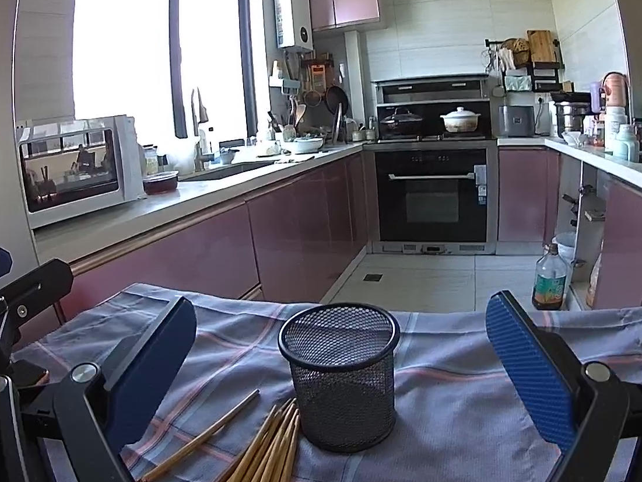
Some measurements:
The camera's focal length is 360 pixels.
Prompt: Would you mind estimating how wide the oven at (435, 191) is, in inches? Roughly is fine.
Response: 32in

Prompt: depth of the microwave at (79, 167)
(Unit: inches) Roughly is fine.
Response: 28in

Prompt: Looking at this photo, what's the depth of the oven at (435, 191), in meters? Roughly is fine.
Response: 2.28m

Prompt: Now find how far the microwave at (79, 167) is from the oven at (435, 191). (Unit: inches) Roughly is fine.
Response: 80in

